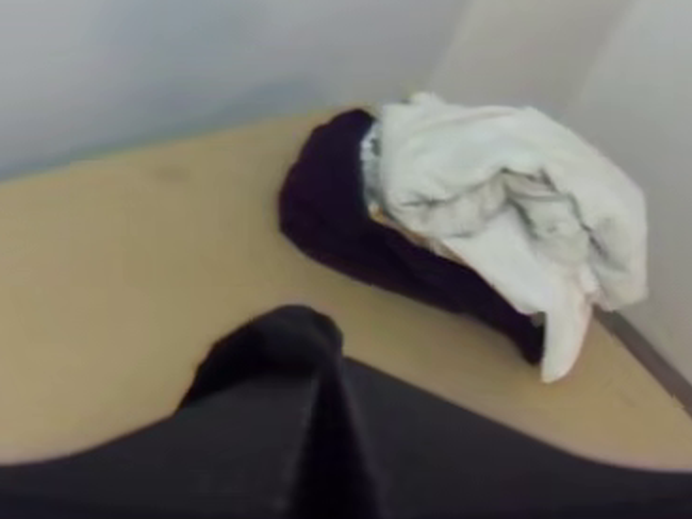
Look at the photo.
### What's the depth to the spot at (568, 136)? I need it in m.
Close to 0.562 meters.

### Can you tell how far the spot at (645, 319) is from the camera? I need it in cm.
It's about 198.4 centimeters away.

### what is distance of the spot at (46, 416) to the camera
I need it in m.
I'd estimate 0.378 meters.

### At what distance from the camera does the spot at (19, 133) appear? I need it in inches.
The depth is 20.4 inches.

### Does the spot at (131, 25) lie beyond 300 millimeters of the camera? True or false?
True.

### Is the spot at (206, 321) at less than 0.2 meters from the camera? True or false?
False.

